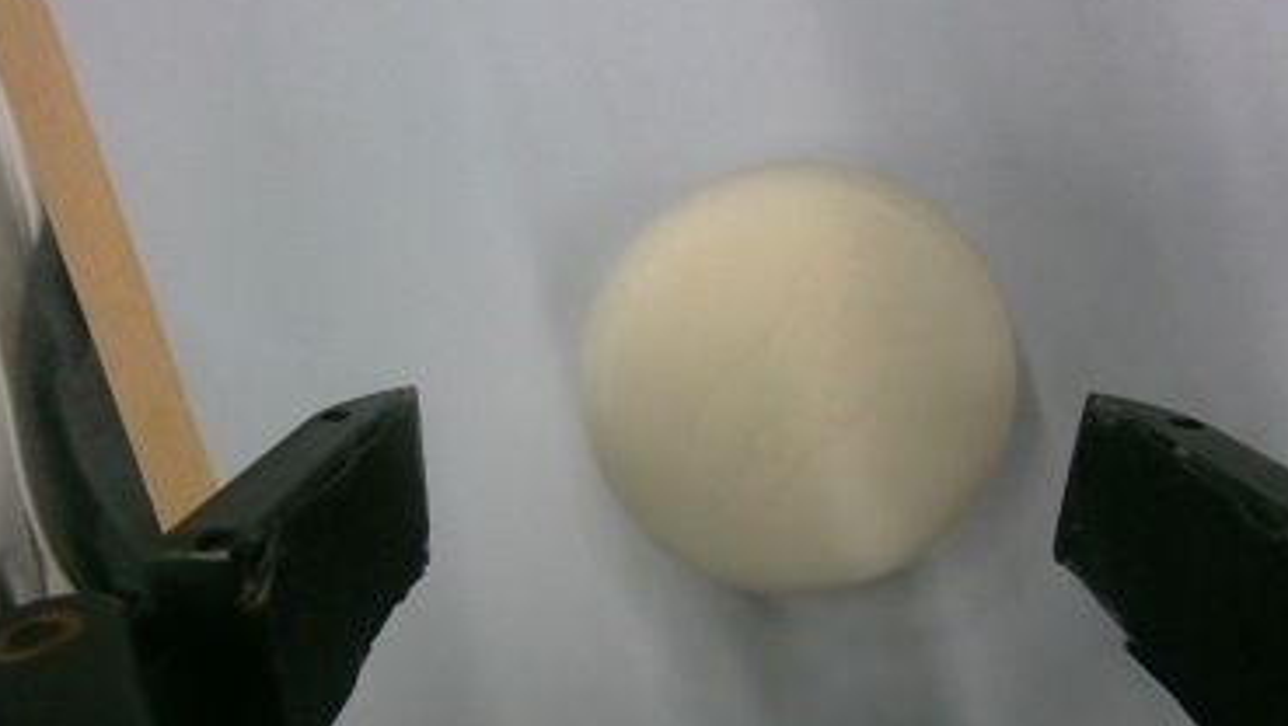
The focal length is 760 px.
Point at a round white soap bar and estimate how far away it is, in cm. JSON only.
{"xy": [804, 350], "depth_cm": 10.7}
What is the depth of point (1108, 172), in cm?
13.6
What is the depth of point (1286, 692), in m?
0.062
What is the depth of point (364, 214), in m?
0.151
